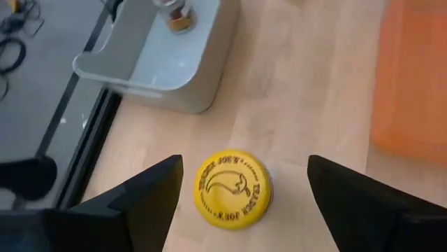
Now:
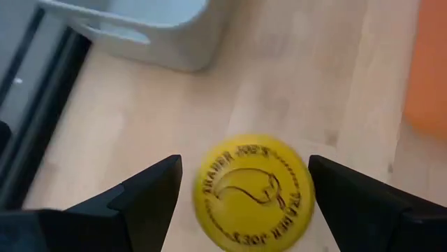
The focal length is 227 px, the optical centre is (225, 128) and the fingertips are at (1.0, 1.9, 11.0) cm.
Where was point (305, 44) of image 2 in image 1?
[286, 85]
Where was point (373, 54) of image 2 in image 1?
[342, 91]
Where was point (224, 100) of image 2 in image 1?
[222, 131]
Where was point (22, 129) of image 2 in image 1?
[73, 164]
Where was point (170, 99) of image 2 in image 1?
[181, 133]
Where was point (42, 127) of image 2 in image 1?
[89, 162]
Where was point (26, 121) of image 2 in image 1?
[76, 158]
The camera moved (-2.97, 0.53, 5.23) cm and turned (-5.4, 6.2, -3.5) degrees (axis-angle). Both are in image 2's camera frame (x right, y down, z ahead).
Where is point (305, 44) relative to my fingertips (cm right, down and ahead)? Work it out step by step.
Match in image 1: (286, 85)
Lens distortion: small
Corrected for the turn = (286, 85) rotated by (5.4, -6.2, 3.5) degrees = (264, 67)
Shift in x = 264 - 305 = -41 px
Pixels from centre = 264 - 225 = 39 px
Depth = (focal length × move right - pixels from centre × move ahead) / shift = (227 × (-2.97) - 39 × 5.23) / (-41) = (-674.19 - 203.97) / (-41) = -878.16 / (-41) = 21.4 cm
Right of the camera = (x - centre x) × depth / focal length = (305 - 225) × 21.4 / 227 = 7.5 cm
Down from the camera = (y - centre y) × depth / focal length = (44 - 128) × 21.4 / 227 = -7.9 cm
From the fingertips = (right, down, depth) - fingertips = (7.5, -7.9, 21.4) - (1.0, 1.9, 11.0) = (6.5, -9.8, 10.4) cm
Would the fingertips close on that exact spot? no
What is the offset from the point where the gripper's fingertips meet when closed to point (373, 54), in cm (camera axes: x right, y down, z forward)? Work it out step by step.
Match in image 1: (342, 91)
Lens distortion: small
Corrected for the turn = (342, 91) rotated by (5.4, -6.2, 3.5) degrees = (317, 77)
Shift in x = 317 - 373 = -56 px
Pixels from centre = 317 - 225 = 92 px
Depth = (focal length × move right - pixels from centre × move ahead) / shift = (227 × (-2.97) - 92 × 5.23) / (-56) = (-674.19 - 481.16) / (-56) = -1155.35 / (-56) = 20.6 cm
Right of the camera ≈ 13.6 cm
Down from the camera ≈ -6.8 cm
From the fingertips = (right, down, depth) - fingertips = (13.6, -6.8, 20.6) - (1.0, 1.9, 11.0) = (12.6, -8.7, 9.6) cm
Would the fingertips close on that exact spot? no
